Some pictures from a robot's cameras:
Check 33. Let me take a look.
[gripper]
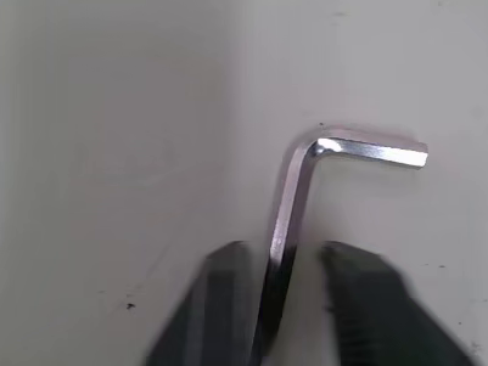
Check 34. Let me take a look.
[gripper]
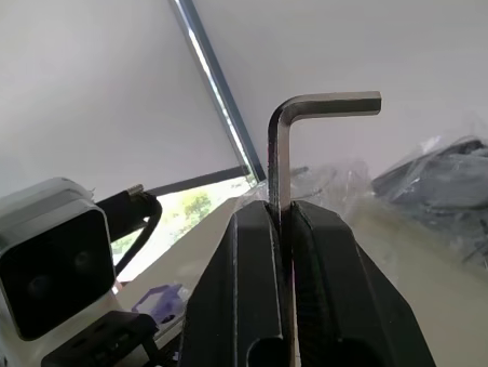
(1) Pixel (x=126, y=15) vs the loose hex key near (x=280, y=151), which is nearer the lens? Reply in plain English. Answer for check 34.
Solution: It looks like the loose hex key near (x=280, y=151) is nearer.
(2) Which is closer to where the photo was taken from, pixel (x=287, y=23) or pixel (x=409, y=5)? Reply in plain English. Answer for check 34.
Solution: Should be pixel (x=409, y=5).
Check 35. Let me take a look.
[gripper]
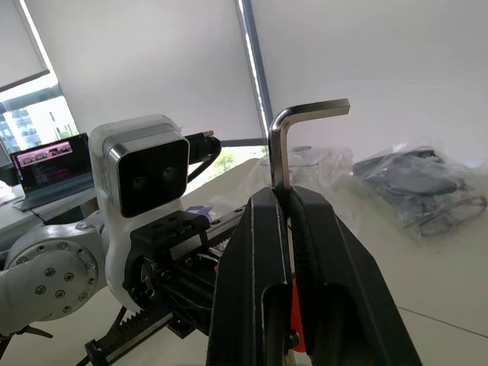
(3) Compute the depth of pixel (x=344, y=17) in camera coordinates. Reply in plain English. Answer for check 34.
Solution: The camera is 79.5 centimeters from pixel (x=344, y=17).
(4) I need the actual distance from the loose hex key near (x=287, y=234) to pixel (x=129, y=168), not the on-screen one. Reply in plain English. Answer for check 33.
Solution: About 3.8 centimeters apart.
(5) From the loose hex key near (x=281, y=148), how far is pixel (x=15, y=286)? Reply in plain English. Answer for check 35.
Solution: 19.2 centimeters or so.
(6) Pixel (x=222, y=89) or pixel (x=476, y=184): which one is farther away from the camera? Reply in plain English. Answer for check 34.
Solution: It would be pixel (x=222, y=89).
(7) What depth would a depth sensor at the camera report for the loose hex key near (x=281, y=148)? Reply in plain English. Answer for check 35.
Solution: The loose hex key near (x=281, y=148) sits about 9.4 centimeters away.
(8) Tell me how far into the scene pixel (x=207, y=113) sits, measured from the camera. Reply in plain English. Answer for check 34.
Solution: About 107.6 centimeters from the camera.
